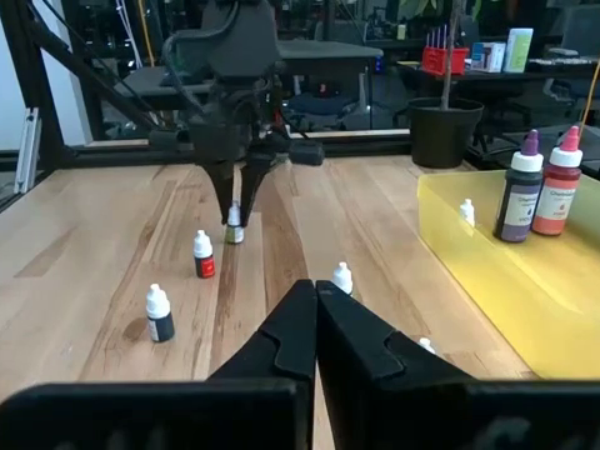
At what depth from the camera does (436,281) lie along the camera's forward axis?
0.40 metres

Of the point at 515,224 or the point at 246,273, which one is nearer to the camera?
the point at 246,273

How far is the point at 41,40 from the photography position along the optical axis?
2.013 ft

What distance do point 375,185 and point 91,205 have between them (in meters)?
0.41

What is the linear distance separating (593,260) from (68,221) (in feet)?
2.01

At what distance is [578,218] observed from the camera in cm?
48.4

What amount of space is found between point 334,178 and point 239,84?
33.1cm

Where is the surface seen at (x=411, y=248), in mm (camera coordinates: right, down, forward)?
(122, 25, 454)

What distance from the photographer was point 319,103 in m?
2.77

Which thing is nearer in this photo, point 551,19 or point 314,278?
point 314,278

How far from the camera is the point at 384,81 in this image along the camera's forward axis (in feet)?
9.80

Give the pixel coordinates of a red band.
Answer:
(203, 255)

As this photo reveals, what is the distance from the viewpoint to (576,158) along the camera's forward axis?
1.453 feet

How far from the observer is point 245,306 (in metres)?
0.36

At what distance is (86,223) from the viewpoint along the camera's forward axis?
20.18 inches

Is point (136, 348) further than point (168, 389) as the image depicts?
Yes

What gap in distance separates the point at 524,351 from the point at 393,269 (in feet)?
0.46

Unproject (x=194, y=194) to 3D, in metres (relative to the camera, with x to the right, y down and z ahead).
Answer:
(-0.157, -0.045, 0.596)
